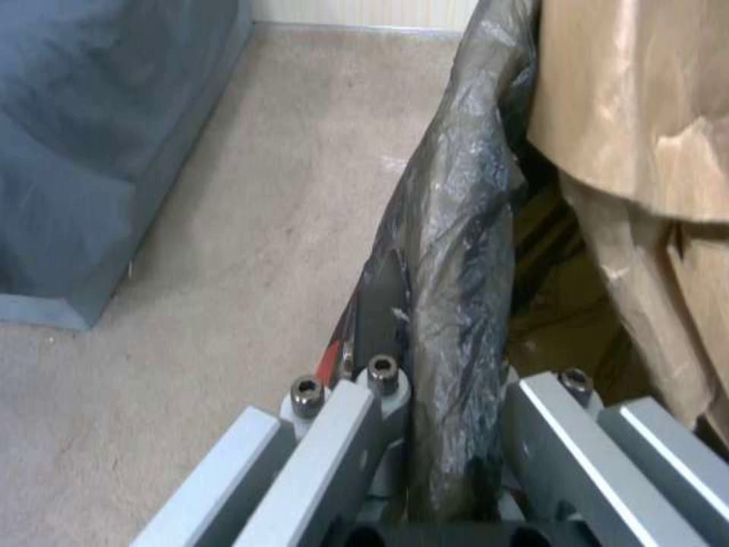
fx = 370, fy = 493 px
Q1. How far do you reckon the point at [245, 173] is from the point at [218, 143] (inches)? Reply in plain English.
A1. Roughly 4.2 inches in a straight line.

Q2. How much distance separates the camera from the point at [273, 122] (inches)? Reply in plain English.
A2. 32.1 inches from the camera.

Q3. need distance the point at [86, 105] to the point at [4, 343]
(in inches) Reply in plain English.
A3. Best guess: 13.1 inches.

Q4. Is the point at [4, 343] more distant from the camera than 40 inches?
A4. No

Q5. Any idea how far the point at [273, 122] is from the point at [228, 67] (inches)? Reply in plain English.
A5. Approximately 7.4 inches.

Q6. Where along the depth axis is the point at [86, 105], counting from the camera (inches)? Reply in plain English.
A6. Depth: 17.9 inches.

